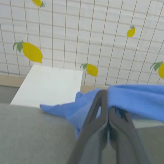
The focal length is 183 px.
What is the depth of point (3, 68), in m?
0.82
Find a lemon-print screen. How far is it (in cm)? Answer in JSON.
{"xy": [49, 12], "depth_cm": 67.2}
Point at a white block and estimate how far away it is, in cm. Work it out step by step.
Position in the image: (47, 85)
Opposite edges: (22, 84), (78, 91)
Size in the image = √((78 - 22)² + (91 - 84)²) = 56 px
True size ≈ 21.6 cm
Distance from the camera = focal length × true size / size in the image = 183 × 21.6 / 56 = 70.6 cm
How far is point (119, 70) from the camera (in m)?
0.82
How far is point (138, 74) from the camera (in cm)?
83.7
